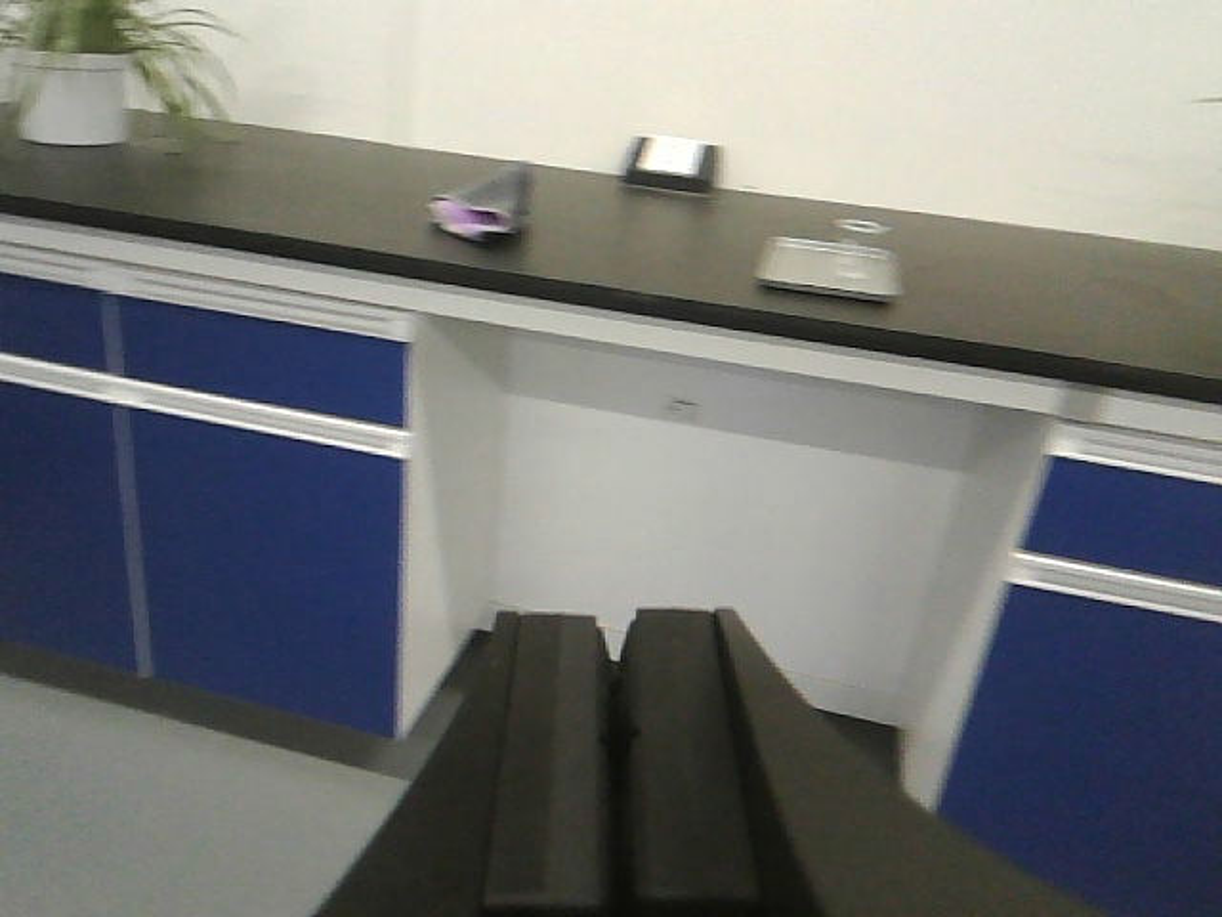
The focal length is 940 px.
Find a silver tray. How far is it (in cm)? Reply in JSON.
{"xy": [808, 266], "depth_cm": 110.7}
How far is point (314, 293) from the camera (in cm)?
108.4
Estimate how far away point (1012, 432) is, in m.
1.089
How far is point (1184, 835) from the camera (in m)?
1.057
